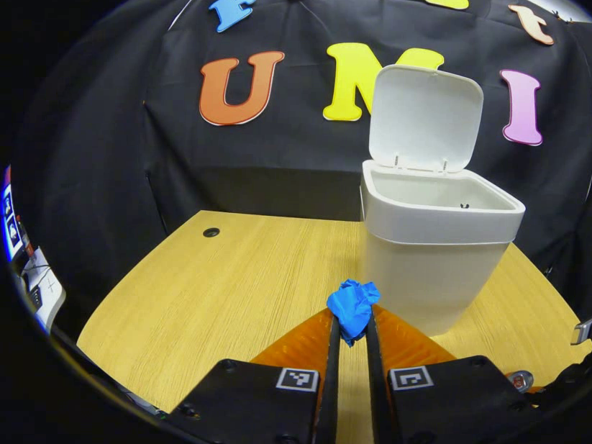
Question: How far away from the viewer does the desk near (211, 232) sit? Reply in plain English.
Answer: 66.6cm from the camera.

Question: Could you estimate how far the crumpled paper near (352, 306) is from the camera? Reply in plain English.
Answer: Around 13.3cm.

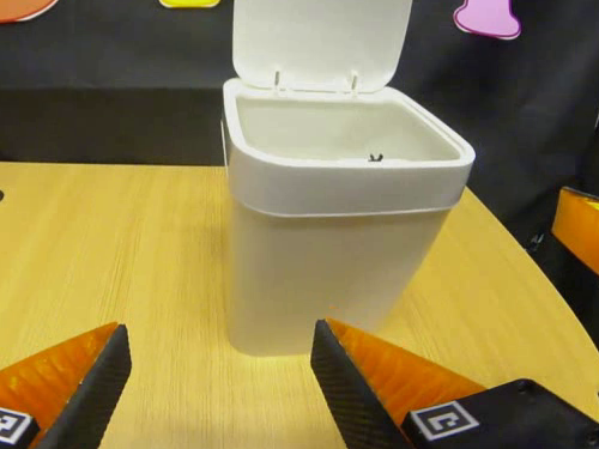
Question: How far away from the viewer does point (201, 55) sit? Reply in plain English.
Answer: 64.5cm from the camera.

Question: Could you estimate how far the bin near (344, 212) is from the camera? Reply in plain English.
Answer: Around 25.5cm.

